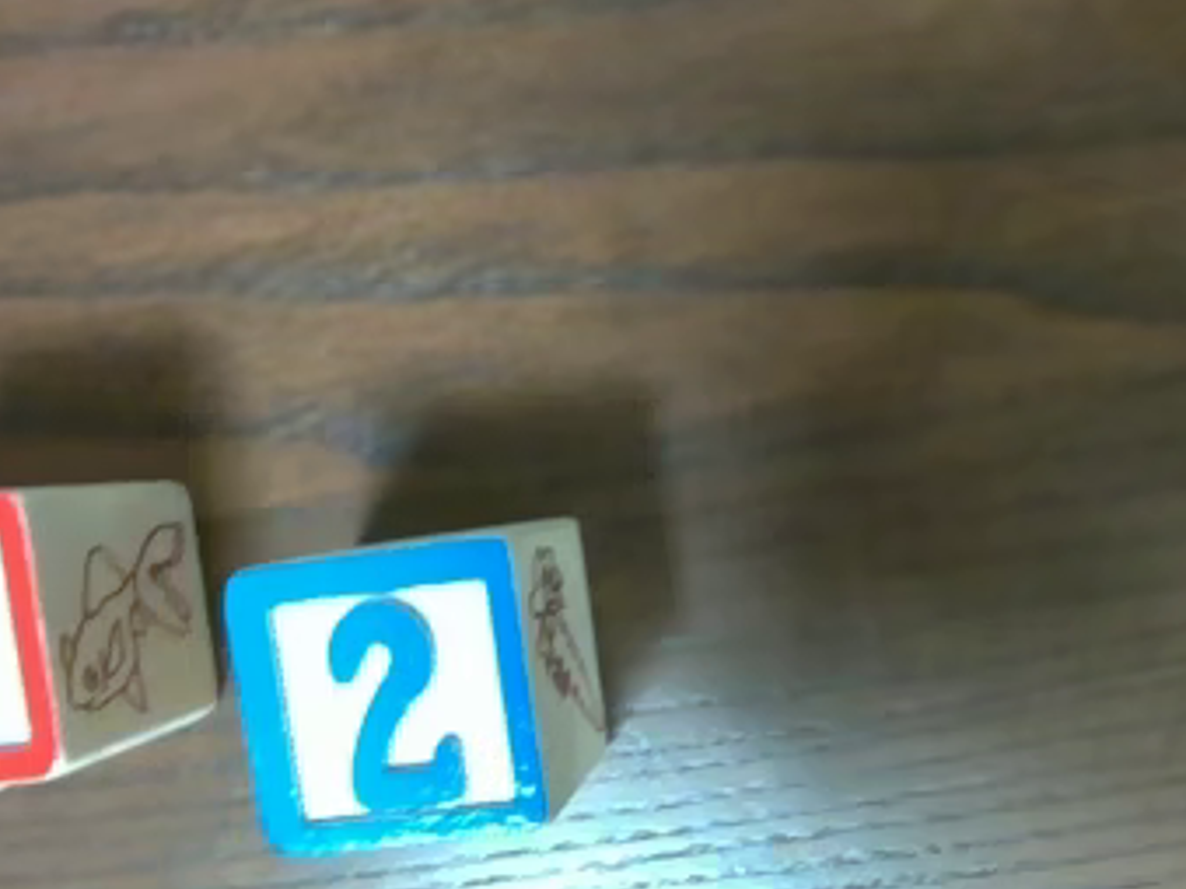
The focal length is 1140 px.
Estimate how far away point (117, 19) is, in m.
0.14
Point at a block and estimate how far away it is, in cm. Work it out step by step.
Position in the image: (411, 645)
Opposite edges: (244, 718), (597, 664)
Size in pixels = √((597 - 244)² + (718 - 664)²) = 357 px
Real size ≈ 3.7 cm
Distance = focal length × real size / size in pixels = 1140 × 3.7 / 357 = 11.8 cm
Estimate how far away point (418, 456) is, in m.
0.14
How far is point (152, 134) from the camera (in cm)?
13.7
